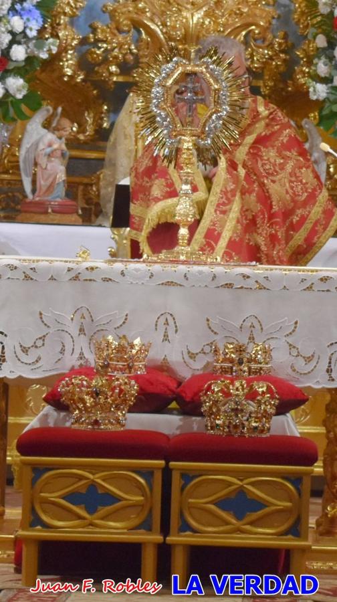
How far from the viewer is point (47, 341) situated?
746 centimetres

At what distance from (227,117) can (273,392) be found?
1.69 metres

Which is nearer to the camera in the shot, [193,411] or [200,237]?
[193,411]

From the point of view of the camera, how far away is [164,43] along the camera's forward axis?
12.4 m

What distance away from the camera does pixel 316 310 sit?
24.6 feet

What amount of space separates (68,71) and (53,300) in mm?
5197

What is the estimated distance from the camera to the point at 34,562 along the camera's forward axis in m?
7.23

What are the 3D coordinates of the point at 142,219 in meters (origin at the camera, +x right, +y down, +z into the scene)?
(-0.10, -0.31, 9.60)

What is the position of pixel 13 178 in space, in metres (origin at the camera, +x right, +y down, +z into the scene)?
(-0.77, -0.61, 12.43)

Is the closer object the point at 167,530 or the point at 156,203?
the point at 167,530

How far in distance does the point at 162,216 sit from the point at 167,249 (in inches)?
8.5

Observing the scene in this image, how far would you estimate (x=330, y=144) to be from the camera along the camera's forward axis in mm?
12641

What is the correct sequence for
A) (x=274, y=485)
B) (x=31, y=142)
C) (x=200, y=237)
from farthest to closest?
(x=31, y=142), (x=200, y=237), (x=274, y=485)

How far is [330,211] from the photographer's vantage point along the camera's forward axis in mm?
9430

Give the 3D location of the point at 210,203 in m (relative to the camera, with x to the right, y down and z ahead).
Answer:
(0.16, -0.37, 9.46)

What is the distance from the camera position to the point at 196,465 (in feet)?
23.3

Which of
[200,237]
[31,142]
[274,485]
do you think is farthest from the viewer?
[31,142]

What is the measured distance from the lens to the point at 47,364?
24.4 feet

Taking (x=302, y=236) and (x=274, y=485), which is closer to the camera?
(x=274, y=485)

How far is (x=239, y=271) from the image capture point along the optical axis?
7.50 metres

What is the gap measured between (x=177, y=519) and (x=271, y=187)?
8.87ft

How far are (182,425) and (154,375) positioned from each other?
0.30 meters

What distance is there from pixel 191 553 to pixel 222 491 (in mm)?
398
